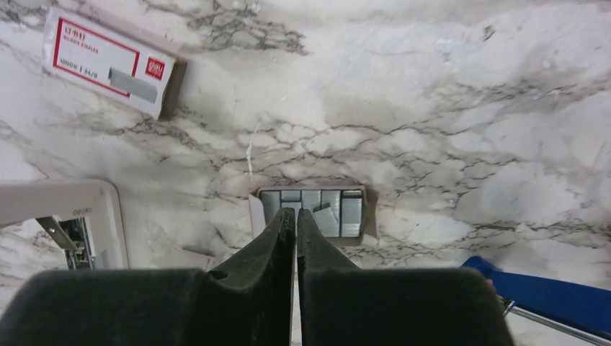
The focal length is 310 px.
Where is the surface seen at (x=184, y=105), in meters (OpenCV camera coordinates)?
(-0.076, -0.043, 0.193)

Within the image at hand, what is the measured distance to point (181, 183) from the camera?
0.210 m

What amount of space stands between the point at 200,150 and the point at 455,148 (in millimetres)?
163

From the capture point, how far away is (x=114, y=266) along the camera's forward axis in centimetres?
22.2

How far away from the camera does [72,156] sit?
205mm

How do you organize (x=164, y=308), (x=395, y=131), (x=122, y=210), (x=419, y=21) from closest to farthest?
(x=164, y=308), (x=419, y=21), (x=395, y=131), (x=122, y=210)

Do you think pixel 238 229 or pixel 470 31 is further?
pixel 238 229

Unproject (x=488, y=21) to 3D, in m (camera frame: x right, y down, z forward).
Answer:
(0.102, -0.086, 0.174)

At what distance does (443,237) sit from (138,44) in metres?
0.226

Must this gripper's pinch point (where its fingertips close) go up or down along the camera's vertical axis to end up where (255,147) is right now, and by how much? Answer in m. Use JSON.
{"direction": "up", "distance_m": 0.037}

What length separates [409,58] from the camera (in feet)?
0.595

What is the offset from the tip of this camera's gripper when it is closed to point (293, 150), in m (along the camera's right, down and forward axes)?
(-0.004, -0.035, 0.052)

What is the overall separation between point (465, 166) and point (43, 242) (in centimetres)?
30.4

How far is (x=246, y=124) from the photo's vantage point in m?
0.196

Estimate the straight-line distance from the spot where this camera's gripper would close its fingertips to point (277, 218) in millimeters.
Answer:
22

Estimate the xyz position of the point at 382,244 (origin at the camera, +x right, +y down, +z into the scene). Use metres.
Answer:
(0.054, 0.049, 0.223)

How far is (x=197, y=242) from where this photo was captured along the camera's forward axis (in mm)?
225

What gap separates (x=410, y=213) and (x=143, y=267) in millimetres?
200

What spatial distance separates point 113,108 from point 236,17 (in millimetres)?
96

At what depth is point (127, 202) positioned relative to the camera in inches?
8.50

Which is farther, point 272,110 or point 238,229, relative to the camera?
point 238,229

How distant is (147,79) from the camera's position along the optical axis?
17.3 cm

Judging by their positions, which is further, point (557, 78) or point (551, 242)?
point (551, 242)

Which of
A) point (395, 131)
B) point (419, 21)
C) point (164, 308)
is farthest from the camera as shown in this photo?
point (395, 131)

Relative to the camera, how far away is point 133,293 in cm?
3.3

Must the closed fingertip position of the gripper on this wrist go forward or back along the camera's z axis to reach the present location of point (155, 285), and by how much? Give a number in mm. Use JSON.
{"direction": "back", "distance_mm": 116}

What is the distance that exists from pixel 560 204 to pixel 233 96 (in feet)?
0.751
